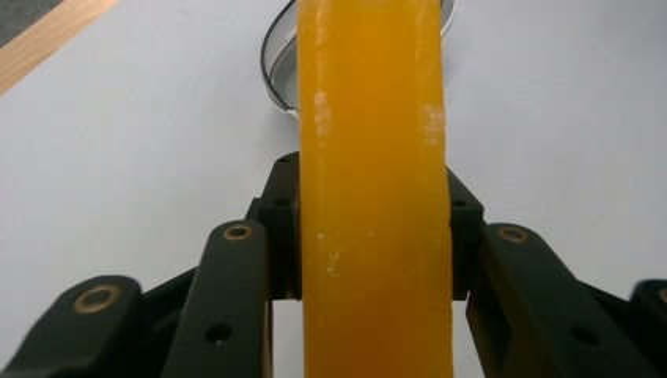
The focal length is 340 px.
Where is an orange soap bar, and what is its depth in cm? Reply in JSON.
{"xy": [376, 238], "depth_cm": 7.5}
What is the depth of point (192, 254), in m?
0.22
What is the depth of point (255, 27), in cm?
26.8
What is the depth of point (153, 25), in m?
0.27
